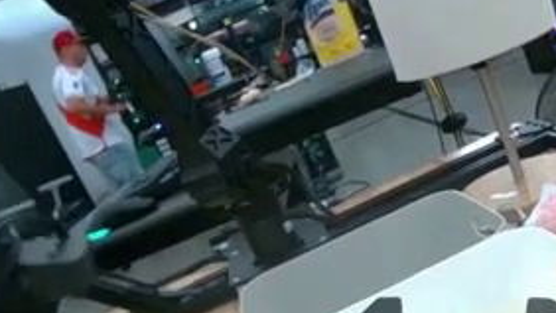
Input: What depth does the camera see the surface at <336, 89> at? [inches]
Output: 41.4in.
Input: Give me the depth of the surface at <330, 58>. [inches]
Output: 58.3in.
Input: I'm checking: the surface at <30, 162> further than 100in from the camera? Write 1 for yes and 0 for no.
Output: 1
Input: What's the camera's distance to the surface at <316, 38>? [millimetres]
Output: 1479mm.
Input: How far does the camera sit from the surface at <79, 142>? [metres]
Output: 5.015m.
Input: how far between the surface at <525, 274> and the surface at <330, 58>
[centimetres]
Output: 115.9cm.
